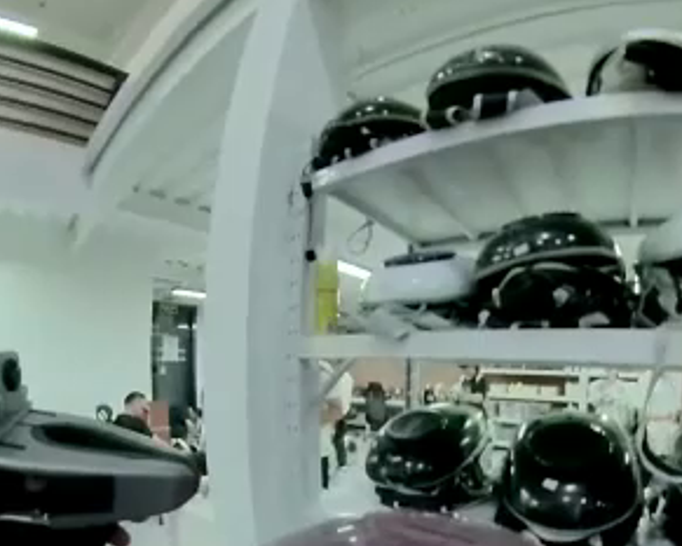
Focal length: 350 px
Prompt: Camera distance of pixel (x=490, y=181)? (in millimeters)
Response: 878

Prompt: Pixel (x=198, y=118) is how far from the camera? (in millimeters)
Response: 1976

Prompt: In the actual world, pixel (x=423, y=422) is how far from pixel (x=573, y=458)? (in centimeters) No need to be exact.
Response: 43

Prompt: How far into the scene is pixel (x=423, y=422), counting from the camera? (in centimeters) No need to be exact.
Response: 86

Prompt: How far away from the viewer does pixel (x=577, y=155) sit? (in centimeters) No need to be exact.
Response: 69

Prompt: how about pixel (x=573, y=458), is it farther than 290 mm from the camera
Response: yes

